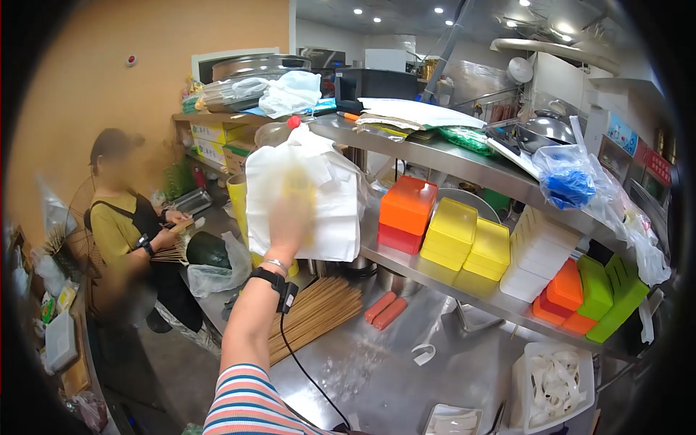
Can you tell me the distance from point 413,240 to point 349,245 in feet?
0.518

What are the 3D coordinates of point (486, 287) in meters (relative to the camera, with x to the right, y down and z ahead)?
(0.370, 0.183, 0.476)

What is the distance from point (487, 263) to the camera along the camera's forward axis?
0.450 metres

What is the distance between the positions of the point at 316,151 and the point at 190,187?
130.6 centimetres

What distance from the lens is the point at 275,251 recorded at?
16.93 inches

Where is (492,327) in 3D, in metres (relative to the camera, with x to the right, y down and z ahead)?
(0.570, 0.424, 0.641)

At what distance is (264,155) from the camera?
0.478 meters

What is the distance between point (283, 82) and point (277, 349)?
783mm

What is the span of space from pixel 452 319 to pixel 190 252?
1.001 m

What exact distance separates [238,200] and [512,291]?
2.561 ft

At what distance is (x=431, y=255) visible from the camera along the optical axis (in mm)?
520

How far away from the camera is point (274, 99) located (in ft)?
1.668

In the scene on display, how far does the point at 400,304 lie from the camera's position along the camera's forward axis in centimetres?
68.3

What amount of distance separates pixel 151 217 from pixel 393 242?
3.245ft

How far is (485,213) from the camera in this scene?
1.669 metres

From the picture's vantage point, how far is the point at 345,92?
501mm

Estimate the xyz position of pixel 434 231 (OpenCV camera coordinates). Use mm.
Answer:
(209, 34, 487)

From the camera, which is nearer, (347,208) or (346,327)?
(347,208)

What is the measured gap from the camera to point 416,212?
1.666ft
